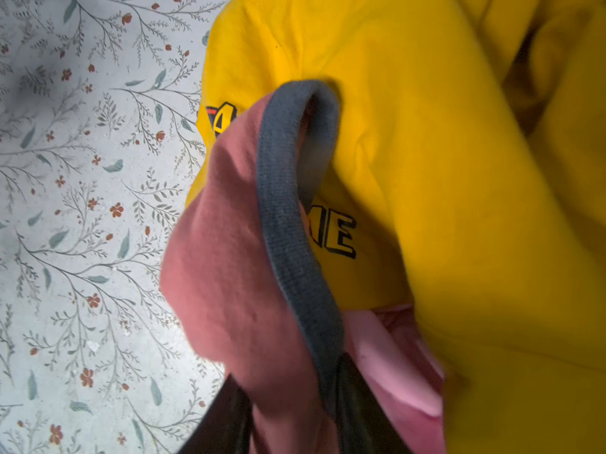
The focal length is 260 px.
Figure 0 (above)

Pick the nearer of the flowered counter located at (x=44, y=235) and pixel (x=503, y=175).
pixel (x=503, y=175)

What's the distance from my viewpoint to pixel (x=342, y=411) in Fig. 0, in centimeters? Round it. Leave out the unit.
7

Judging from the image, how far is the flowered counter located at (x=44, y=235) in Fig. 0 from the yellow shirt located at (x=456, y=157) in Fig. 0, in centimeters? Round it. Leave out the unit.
42

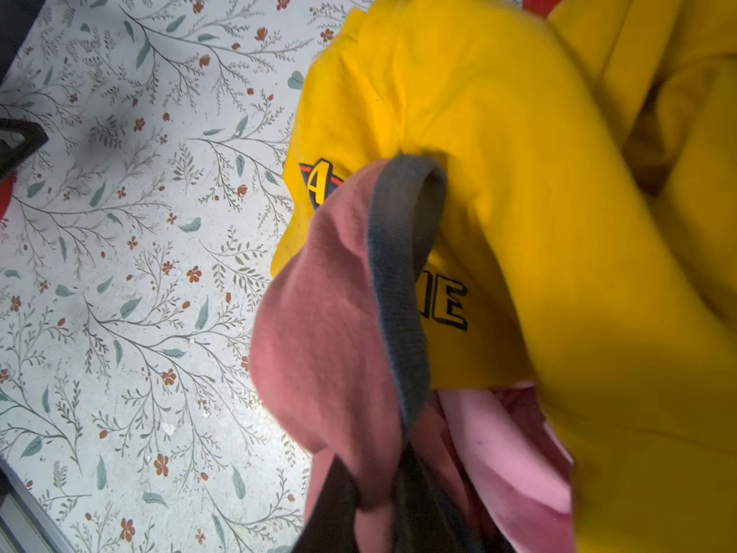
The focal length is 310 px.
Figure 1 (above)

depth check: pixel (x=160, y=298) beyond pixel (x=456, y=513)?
Yep

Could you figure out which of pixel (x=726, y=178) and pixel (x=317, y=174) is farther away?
pixel (x=317, y=174)

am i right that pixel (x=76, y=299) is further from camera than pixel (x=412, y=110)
Yep

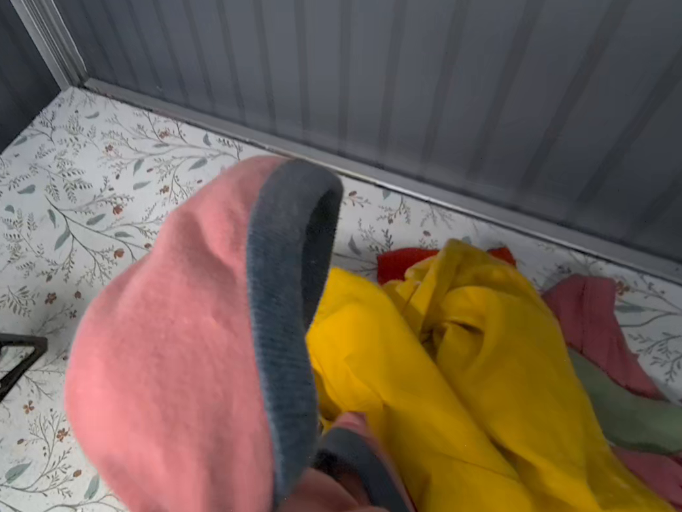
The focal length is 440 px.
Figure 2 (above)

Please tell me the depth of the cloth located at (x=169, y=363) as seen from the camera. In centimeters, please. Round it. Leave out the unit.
7

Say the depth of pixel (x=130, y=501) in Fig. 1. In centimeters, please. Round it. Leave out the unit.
30

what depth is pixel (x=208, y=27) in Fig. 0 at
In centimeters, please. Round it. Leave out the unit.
29

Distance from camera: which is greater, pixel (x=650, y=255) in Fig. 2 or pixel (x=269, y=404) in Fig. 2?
pixel (x=650, y=255) in Fig. 2

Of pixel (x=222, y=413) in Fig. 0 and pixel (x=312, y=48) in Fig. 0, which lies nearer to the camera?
pixel (x=222, y=413) in Fig. 0

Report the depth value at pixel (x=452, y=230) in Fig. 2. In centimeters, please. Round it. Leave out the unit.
57

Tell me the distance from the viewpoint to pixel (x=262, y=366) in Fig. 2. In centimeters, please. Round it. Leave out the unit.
8

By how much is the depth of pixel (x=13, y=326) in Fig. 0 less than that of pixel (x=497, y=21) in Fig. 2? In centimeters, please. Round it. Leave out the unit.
16

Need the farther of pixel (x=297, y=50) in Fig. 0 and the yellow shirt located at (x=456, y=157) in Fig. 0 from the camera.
pixel (x=297, y=50) in Fig. 0

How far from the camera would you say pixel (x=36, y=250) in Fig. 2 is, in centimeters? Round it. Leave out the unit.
55

